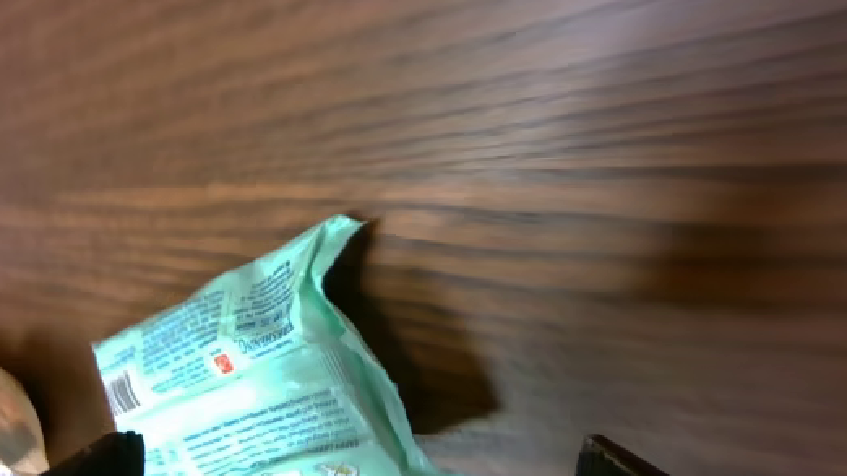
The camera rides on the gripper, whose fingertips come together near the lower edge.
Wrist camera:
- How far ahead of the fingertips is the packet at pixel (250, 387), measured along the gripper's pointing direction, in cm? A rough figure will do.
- 4 centimetres.
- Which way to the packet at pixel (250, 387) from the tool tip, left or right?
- Left.
